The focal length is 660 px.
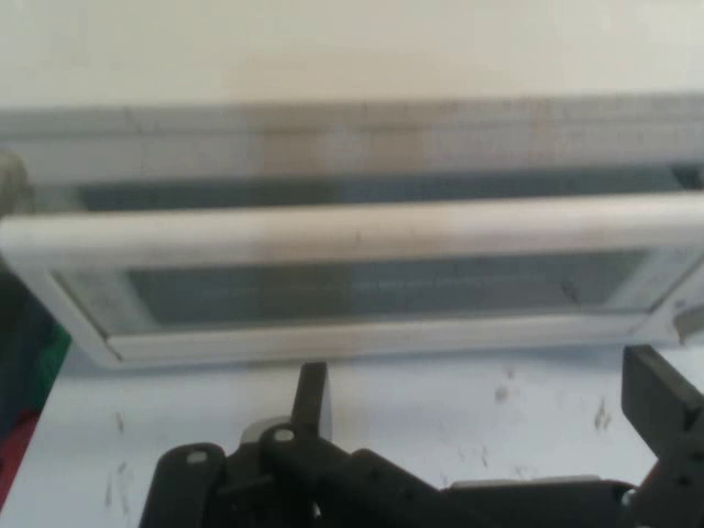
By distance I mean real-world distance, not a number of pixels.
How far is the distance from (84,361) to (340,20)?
36.8 cm

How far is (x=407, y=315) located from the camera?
0.487 metres

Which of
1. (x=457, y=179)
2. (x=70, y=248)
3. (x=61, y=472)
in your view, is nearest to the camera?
(x=70, y=248)

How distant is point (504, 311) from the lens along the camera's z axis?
48.6 cm

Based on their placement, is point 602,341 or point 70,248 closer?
point 70,248

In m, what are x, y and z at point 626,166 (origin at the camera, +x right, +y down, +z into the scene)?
(0.126, -0.045, 0.310)

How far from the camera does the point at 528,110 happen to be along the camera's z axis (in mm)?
277

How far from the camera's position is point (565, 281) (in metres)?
0.479

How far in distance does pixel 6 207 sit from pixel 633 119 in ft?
0.876

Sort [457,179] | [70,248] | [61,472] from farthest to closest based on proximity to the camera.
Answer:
[61,472] → [457,179] → [70,248]

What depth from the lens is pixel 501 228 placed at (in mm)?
273

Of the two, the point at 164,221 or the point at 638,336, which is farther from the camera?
the point at 638,336

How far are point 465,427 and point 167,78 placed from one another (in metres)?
0.352

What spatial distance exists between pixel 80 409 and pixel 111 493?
71 millimetres

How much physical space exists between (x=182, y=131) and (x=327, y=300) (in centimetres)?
23.8

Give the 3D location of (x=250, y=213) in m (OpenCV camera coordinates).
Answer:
(-0.041, -0.020, 0.263)

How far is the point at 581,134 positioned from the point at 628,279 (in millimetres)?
187

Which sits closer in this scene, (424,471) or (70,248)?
(70,248)

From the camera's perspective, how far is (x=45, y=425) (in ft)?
1.652

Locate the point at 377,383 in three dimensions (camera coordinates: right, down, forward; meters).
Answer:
(0.020, 0.096, 0.527)

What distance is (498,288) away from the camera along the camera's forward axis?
19.41 inches

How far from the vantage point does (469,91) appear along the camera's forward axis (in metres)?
0.271

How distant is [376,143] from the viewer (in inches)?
11.27
